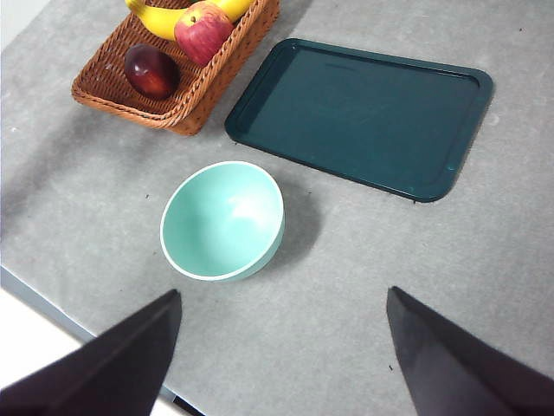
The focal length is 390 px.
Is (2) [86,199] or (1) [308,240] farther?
(2) [86,199]

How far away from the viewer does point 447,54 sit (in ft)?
1.45

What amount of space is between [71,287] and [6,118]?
14.02 inches

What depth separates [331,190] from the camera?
1.324 ft

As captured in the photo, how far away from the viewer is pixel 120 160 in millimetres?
505

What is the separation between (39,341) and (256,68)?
407 millimetres

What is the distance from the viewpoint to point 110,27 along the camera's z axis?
0.65 meters

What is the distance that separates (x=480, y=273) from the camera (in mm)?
328

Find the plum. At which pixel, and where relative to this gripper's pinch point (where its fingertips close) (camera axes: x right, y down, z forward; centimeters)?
[151,71], offset (-16.4, -19.7, 36.1)

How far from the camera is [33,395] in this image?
6.9 centimetres

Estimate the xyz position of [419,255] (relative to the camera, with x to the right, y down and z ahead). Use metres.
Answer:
(0.121, 0.043, 0.349)

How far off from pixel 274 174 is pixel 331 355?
0.649ft

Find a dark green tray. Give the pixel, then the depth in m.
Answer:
[359,113], 0.433 m

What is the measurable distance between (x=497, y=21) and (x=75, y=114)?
0.57 metres

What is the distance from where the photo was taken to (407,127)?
0.41 m

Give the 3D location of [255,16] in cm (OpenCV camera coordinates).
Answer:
(-3.4, -22.9, 47.2)

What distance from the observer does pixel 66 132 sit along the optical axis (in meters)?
0.56

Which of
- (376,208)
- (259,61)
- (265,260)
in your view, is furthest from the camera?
(259,61)

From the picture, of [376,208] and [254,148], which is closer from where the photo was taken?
[376,208]
